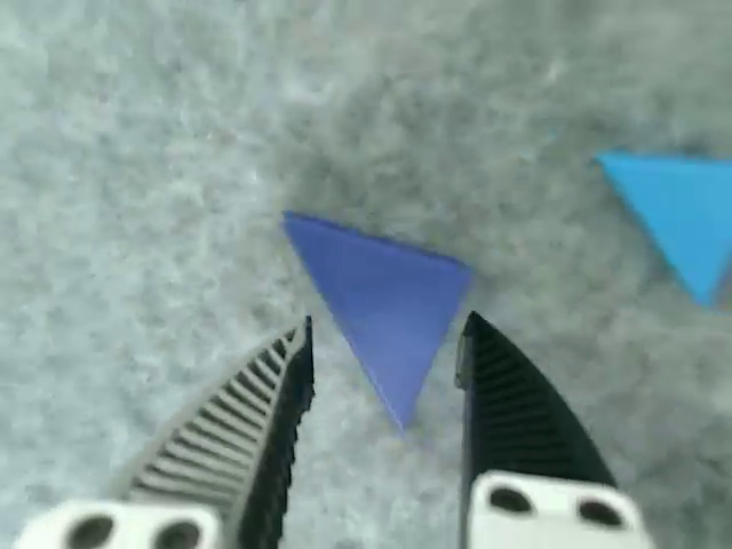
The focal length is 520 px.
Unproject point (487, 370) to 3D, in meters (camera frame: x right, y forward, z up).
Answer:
(0.026, 0.103, -0.020)

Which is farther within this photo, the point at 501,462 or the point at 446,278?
the point at 446,278

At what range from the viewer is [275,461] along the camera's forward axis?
8.9 centimetres

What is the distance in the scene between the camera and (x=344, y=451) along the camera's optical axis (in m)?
0.139

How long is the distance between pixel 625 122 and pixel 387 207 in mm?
50

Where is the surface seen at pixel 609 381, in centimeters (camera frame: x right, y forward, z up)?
(6.5, 13.3, -2.9)

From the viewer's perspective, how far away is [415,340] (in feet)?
0.370

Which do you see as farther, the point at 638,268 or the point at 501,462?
the point at 638,268

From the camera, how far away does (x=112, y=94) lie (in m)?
0.100

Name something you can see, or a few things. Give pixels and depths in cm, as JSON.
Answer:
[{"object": "dark blue triangle", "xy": [383, 297], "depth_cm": 11.0}, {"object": "light blue triangle", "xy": [681, 219], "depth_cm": 10.7}]

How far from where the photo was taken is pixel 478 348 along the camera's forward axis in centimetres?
10.8

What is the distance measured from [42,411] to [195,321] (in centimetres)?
5.0

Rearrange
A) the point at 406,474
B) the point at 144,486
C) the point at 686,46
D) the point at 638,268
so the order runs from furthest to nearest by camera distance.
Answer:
the point at 406,474 > the point at 638,268 > the point at 686,46 > the point at 144,486

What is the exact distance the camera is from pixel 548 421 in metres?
0.090

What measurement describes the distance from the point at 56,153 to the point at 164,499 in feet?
0.235

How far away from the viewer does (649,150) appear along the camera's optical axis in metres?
0.108

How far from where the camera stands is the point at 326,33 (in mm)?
96
